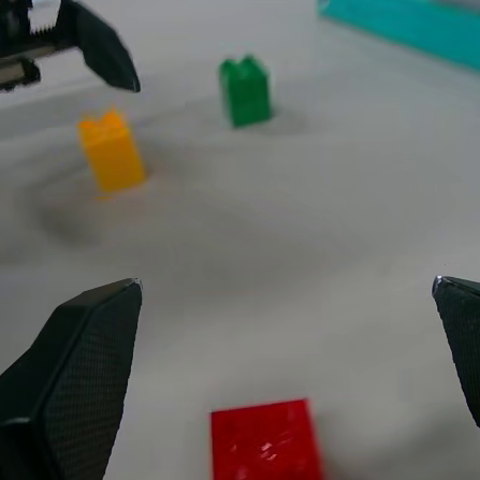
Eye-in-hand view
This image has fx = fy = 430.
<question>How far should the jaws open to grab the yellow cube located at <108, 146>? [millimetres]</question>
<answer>28 millimetres</answer>
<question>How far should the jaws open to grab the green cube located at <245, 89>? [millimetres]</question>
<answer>33 millimetres</answer>
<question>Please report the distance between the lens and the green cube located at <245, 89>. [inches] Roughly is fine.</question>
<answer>12 inches</answer>
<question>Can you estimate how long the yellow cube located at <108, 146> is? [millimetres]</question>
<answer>44 millimetres</answer>
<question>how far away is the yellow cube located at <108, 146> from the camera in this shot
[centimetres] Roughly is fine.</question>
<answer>25 centimetres</answer>
